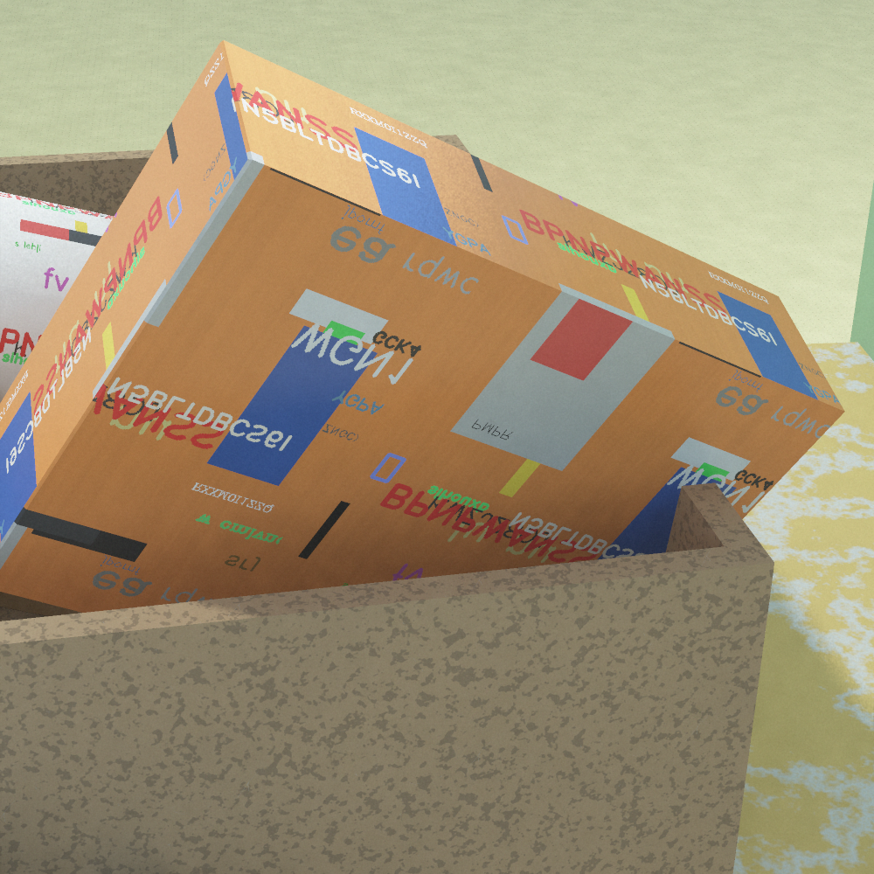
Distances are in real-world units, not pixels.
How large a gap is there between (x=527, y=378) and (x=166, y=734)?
14.3 centimetres

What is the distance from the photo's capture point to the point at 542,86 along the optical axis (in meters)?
3.696

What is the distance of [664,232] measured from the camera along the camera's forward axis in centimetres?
294.1

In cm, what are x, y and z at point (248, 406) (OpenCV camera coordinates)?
(-5.2, -0.8, 47.9)

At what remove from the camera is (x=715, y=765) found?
0.532m

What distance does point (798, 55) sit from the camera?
3.957 metres

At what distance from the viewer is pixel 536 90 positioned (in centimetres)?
366.6

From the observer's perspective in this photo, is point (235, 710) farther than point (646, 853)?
No

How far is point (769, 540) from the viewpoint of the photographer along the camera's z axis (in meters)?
0.841

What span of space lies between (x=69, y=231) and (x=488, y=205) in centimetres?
21.1

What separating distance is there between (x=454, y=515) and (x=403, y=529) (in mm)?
16

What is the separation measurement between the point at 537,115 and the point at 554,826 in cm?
308.3

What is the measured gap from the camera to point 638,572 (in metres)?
0.495

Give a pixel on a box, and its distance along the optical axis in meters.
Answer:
[373, 370], 0.480 meters

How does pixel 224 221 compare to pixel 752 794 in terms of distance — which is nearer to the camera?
pixel 224 221

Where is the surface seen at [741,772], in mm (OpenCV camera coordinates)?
(94, 104, 536)

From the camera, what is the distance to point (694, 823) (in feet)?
1.778

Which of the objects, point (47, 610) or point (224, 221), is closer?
point (224, 221)
